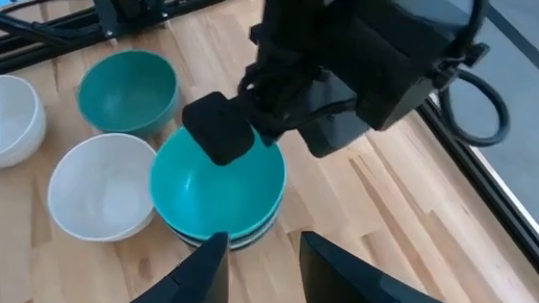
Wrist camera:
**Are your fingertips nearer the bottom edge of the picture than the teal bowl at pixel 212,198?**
yes

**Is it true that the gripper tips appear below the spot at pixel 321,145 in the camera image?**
yes

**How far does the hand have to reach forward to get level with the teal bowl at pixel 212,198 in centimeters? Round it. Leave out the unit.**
28

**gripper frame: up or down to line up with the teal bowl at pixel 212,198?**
down

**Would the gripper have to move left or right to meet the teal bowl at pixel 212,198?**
left

